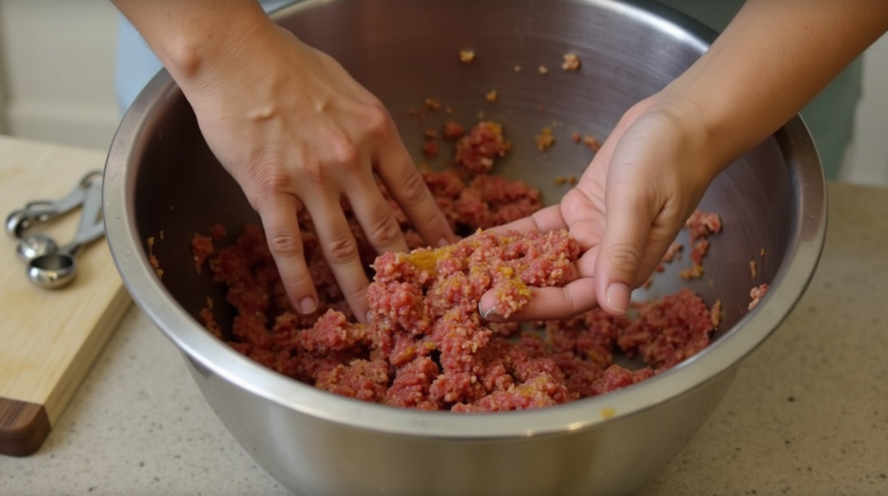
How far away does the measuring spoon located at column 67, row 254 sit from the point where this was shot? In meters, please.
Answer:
0.730m
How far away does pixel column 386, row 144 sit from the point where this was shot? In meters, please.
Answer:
0.659m
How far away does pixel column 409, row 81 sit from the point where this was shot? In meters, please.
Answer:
0.754m
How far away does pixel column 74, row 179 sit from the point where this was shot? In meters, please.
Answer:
0.798m
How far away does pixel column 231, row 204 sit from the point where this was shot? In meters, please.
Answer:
0.703m
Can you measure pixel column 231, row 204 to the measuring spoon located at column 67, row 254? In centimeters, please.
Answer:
10.3cm
